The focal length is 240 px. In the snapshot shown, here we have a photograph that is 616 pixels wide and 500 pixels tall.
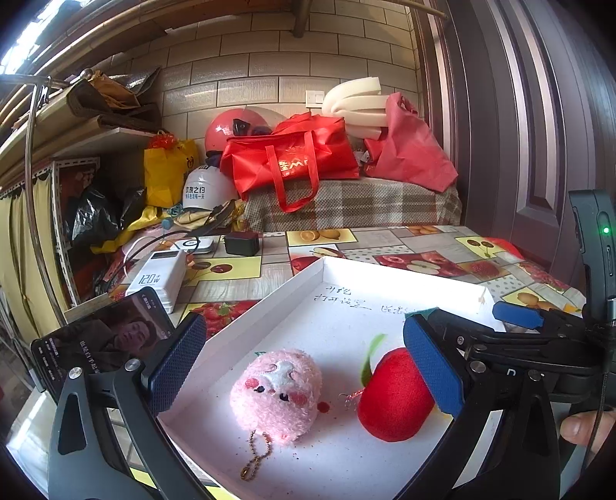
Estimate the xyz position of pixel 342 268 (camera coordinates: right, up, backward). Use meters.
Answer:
(0.054, -0.024, -0.343)

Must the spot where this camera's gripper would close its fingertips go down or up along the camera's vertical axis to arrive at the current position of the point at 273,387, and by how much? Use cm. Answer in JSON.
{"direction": "down", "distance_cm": 5.3}

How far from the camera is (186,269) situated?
1.258ft

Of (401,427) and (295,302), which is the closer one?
(401,427)

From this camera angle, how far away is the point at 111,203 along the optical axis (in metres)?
0.67

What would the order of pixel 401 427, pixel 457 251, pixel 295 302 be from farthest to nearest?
pixel 457 251
pixel 295 302
pixel 401 427

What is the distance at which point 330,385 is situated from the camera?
7.11 inches

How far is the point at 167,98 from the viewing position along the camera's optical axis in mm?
799

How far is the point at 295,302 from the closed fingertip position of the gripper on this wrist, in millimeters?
165

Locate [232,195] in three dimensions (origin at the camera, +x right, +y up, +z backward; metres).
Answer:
(-0.256, 0.198, -0.797)

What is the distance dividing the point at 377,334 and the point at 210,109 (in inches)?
42.22

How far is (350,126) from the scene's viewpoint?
749 mm

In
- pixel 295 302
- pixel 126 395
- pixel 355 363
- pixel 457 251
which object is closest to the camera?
pixel 126 395

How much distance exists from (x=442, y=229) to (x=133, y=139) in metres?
1.07

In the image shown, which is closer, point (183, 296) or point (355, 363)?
point (355, 363)

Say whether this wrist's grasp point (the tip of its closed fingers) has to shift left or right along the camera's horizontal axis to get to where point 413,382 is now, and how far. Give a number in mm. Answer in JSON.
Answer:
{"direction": "right", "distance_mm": 63}

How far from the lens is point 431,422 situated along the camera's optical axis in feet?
0.43

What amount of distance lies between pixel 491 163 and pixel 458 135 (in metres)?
0.17

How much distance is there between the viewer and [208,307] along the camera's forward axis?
297 mm

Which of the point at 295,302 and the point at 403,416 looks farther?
the point at 295,302

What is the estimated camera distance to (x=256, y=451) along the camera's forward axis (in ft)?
0.39

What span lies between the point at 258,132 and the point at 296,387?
789mm

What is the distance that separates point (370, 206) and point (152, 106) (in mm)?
986

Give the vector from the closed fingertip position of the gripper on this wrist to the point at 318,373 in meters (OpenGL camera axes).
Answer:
(0.010, -0.052, -0.022)

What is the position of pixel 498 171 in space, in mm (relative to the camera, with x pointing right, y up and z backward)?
(775, 321, -673)

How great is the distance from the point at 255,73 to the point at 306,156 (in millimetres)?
603

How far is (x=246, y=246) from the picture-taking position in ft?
1.53
